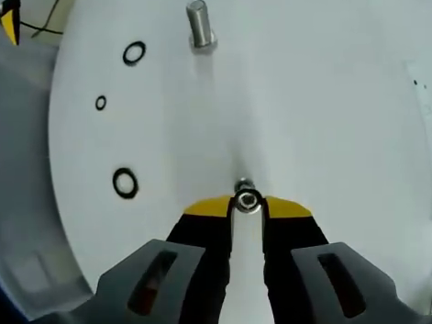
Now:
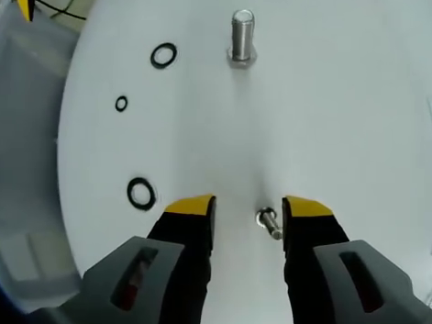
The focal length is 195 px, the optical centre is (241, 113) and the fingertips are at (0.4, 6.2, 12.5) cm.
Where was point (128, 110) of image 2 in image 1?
[107, 108]
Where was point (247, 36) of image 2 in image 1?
[203, 22]
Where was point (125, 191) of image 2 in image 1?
[111, 182]
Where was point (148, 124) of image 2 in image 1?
[125, 117]
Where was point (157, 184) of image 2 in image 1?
[139, 172]
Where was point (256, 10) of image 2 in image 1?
out of view
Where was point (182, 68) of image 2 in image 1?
[151, 61]
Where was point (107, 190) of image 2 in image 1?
[96, 185]
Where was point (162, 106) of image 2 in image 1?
[136, 99]
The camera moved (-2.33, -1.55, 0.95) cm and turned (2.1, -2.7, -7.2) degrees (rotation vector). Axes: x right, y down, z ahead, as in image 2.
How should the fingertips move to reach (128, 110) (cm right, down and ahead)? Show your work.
Same point in image 1: (107, 108)
Lens distortion: too large to triangulate
Estimated depth ≈ 19.0 cm
Right of the camera ≈ -12.5 cm
Down from the camera ≈ -0.3 cm
From the fingertips = (right, down, depth) - fingertips = (-12.5, -0.3, 19.0) - (0.4, 6.2, 12.5) = (-12.9, -6.5, 6.5) cm
Would the fingertips close on that exact spot? no
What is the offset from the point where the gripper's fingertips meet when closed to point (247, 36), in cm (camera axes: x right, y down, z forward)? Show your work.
Same point in image 1: (203, 22)
Lens distortion: too large to triangulate
Estimated depth ≈ 16.2 cm
Right of the camera ≈ 0.5 cm
Down from the camera ≈ -6.8 cm
From the fingertips = (right, down, depth) - fingertips = (0.5, -6.8, 16.2) - (0.4, 6.2, 12.5) = (0.1, -13.0, 3.7) cm
Would the fingertips close on that exact spot? no
